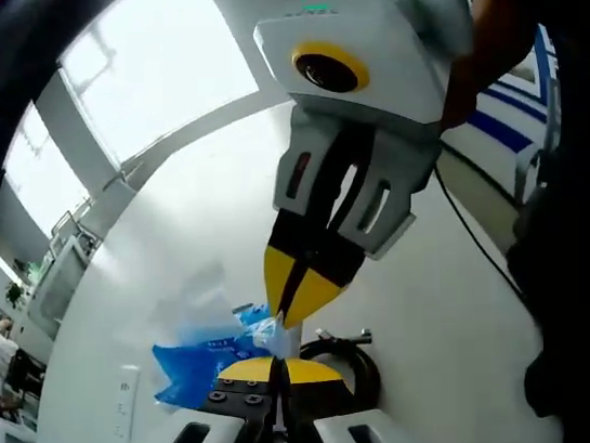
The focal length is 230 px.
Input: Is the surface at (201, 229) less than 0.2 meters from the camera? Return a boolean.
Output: False
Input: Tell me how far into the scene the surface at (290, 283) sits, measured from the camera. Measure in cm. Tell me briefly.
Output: The surface at (290, 283) appears at a camera distance of 13.7 centimeters.
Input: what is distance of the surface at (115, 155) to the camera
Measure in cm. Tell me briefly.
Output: The camera is separated from the surface at (115, 155) by 197.0 centimeters.
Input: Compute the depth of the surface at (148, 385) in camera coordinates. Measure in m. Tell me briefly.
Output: The distance between the lens and the surface at (148, 385) is 0.246 meters.
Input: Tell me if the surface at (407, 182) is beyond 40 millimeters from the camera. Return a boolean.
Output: True
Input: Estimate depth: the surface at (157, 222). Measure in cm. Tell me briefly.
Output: In camera coordinates, the surface at (157, 222) has a depth of 68.5 centimeters.
